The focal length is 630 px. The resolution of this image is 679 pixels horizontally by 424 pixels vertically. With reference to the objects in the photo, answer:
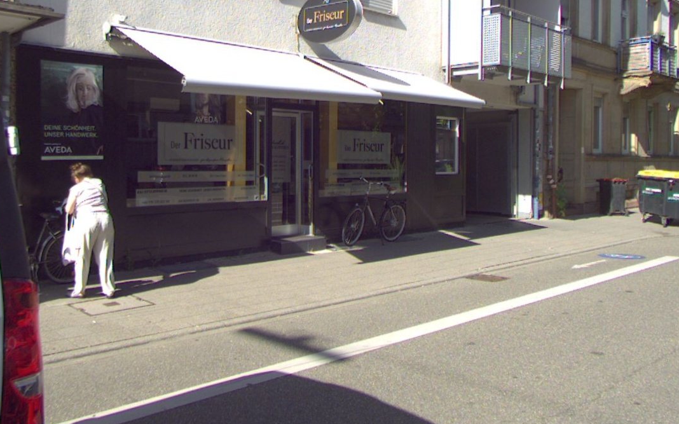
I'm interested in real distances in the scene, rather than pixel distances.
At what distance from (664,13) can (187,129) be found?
817 inches

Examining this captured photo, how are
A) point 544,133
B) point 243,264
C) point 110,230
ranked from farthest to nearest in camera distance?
point 544,133 > point 243,264 > point 110,230

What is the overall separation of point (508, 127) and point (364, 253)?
8.43m

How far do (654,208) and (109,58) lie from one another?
14853 mm

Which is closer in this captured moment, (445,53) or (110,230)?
(110,230)

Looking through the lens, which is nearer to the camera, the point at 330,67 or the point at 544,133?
the point at 330,67

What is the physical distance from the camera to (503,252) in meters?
11.4

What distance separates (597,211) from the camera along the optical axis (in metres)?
19.2

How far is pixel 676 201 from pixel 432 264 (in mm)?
9863

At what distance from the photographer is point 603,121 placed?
20594 millimetres

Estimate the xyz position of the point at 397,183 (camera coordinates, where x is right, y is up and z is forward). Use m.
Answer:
(1.04, 0.52, 12.06)

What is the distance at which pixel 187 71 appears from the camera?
680cm

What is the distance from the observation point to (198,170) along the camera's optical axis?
9080 millimetres

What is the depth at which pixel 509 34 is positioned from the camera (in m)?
12.9

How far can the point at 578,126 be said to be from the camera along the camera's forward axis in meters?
19.1

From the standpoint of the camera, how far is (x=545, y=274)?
31.0 ft

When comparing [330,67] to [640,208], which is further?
[640,208]

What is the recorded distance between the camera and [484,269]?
988cm

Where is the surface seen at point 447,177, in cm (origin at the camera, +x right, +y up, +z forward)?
(226, 74, 1395)

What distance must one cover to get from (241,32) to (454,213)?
6741 mm

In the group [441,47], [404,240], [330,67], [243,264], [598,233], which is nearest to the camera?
[243,264]

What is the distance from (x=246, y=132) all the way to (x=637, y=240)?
861 cm

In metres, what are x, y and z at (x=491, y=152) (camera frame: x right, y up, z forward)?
(4.02, 1.57, 17.71)
